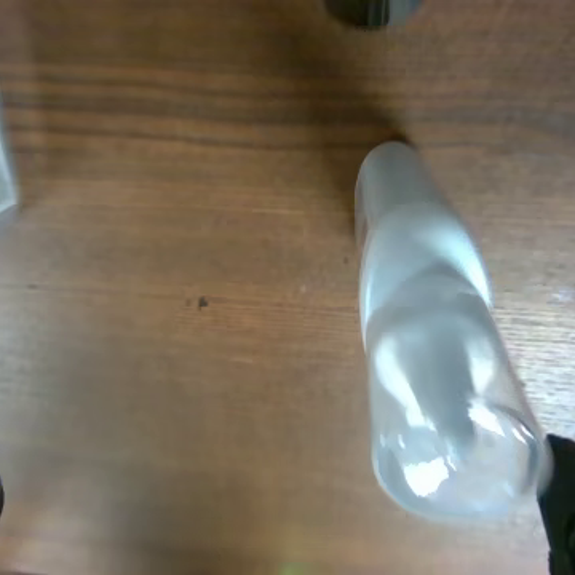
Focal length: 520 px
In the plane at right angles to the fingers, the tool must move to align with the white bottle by 3.7 centimetres to the right and 0.8 centimetres up.
